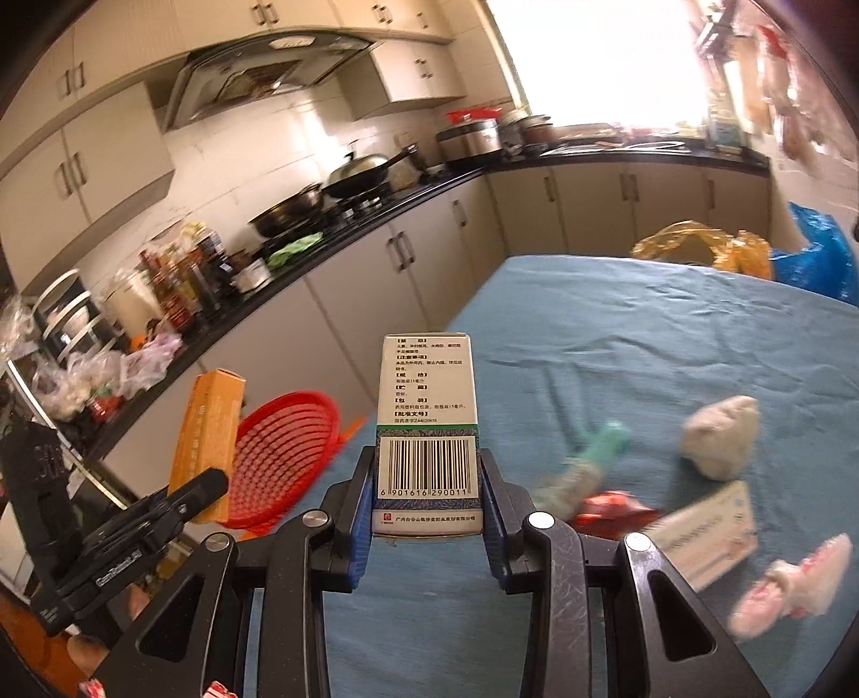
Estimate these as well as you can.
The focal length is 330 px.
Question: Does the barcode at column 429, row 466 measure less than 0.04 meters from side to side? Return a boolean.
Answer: True

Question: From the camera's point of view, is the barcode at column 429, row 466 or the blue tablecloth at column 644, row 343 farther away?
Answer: Probably the blue tablecloth.

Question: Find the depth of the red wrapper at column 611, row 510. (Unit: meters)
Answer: Roughly 0.144 meters from the viewpoint.

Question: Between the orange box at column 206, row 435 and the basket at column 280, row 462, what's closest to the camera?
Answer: I'd say the orange box.

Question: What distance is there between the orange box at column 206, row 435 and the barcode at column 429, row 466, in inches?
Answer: Roughly 6.1 inches.

